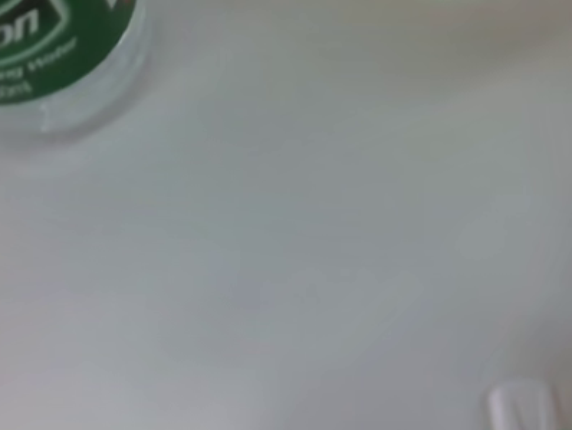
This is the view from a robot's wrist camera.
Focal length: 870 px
- Who's farther from the camera here, the spot at (71, 79) or the spot at (155, 68)? Format: JSON
- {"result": "spot at (155, 68)"}
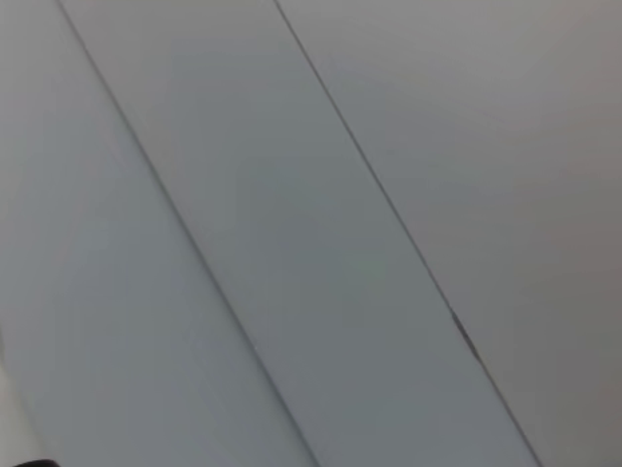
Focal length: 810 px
- Who's farther from the camera here, the spot at (475, 86) or the spot at (379, 386)? Format: JSON
- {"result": "spot at (379, 386)"}
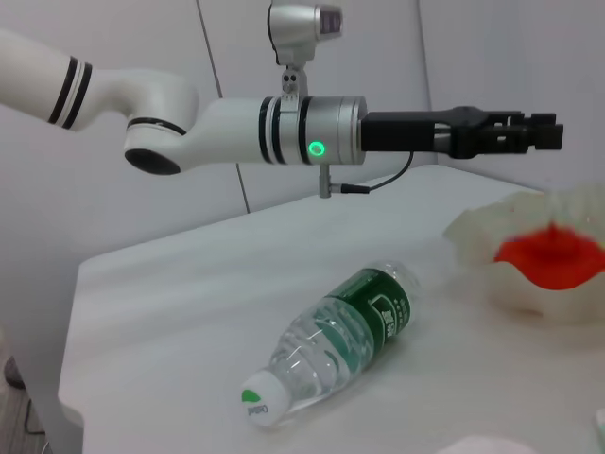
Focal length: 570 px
- Who's farther from the camera here, the spot at (452, 239) or the spot at (458, 49)? Format: JSON
- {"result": "spot at (458, 49)"}
